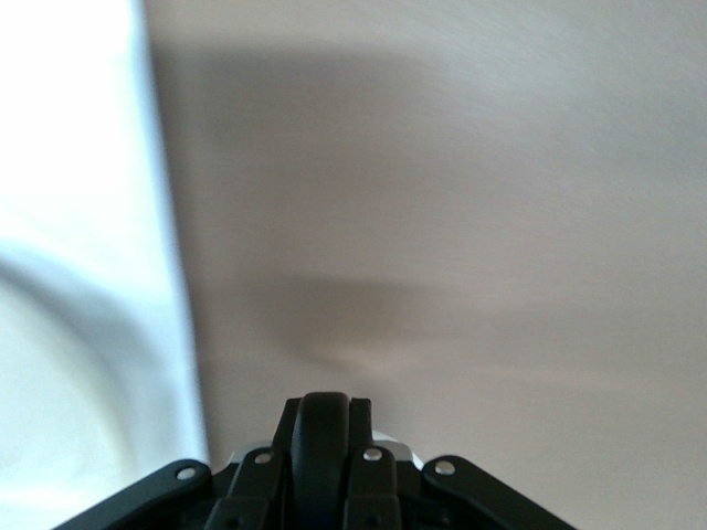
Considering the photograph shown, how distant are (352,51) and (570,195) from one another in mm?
112

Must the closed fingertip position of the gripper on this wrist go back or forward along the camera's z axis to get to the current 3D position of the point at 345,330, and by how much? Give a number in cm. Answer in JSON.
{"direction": "forward", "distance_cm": 5.8}

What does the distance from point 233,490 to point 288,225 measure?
0.12 metres

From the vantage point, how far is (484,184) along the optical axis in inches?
7.43

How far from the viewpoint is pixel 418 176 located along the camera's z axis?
18.9 cm

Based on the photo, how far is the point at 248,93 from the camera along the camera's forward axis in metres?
0.18

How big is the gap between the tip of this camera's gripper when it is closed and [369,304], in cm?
6.8

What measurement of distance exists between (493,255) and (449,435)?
0.11 meters

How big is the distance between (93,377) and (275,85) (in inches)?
7.25

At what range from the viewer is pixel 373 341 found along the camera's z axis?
0.734 feet

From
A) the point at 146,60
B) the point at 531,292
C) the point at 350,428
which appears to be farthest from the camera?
the point at 531,292

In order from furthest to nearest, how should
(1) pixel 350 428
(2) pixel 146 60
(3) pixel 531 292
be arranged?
(3) pixel 531 292
(2) pixel 146 60
(1) pixel 350 428

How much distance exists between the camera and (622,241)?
196 millimetres

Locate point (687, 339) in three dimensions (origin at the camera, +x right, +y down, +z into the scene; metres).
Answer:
(0.168, 0.037, 0.214)

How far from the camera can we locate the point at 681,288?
0.668 ft

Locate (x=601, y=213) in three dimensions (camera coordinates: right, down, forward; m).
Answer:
(0.110, -0.024, 0.191)

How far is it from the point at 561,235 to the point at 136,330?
219 mm

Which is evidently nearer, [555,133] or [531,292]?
[555,133]

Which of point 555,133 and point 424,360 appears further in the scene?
point 424,360

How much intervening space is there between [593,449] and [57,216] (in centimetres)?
31.3

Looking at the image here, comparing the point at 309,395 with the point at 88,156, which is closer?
the point at 309,395

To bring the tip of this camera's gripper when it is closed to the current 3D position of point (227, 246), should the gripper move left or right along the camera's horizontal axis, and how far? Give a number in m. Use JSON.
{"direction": "left", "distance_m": 0.052}

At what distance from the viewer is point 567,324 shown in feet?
0.70

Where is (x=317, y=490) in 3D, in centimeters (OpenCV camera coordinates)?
(-1.0, 5.8, 11.0)

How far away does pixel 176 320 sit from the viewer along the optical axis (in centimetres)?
22.1

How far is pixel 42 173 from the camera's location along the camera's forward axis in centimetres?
19.5

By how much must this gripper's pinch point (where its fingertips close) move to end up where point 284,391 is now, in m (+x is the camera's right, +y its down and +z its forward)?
(-0.029, 0.010, 0.076)
